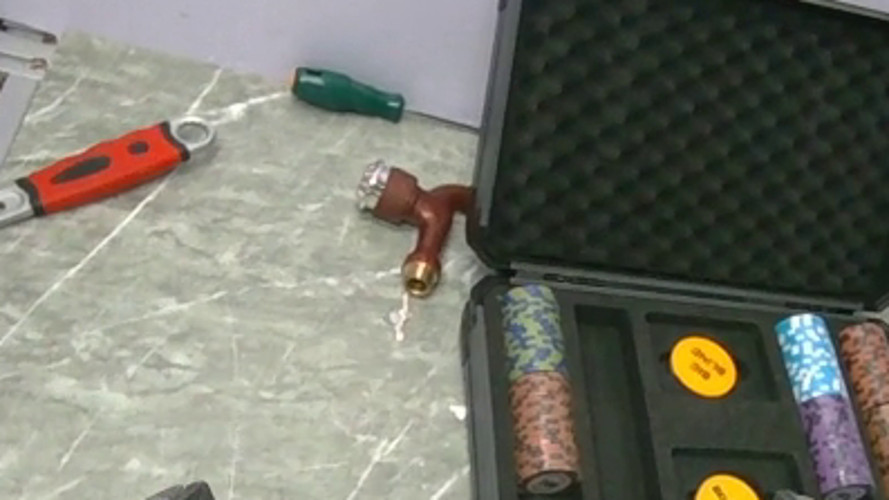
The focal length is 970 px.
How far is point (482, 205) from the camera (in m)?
0.655
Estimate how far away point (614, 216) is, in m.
0.686
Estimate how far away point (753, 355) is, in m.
0.697
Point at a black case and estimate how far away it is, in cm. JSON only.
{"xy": [710, 104], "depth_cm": 67.5}
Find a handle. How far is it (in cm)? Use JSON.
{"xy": [137, 155], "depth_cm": 66.0}
